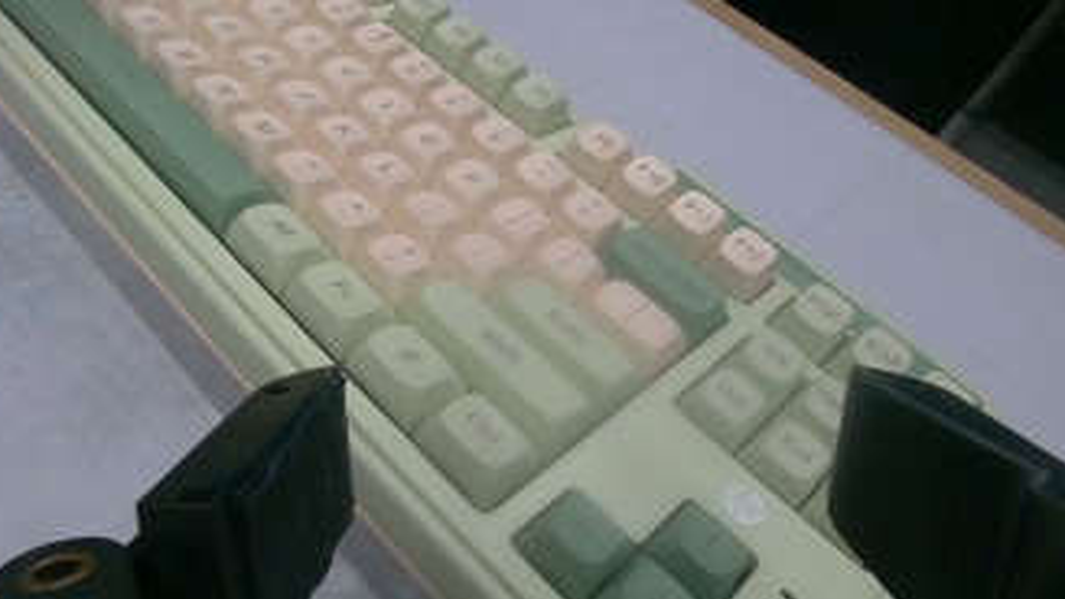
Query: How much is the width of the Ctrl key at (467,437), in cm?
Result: It's about 2.2 cm across.
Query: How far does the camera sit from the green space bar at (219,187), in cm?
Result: Somewhere near 17.1 cm.
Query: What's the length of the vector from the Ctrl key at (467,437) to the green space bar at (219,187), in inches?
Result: Straight line: 3.5 in.
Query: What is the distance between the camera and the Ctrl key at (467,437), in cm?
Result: The Ctrl key at (467,437) sits about 14.5 cm away.
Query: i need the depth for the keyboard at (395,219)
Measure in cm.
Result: I'd estimate 18.5 cm.
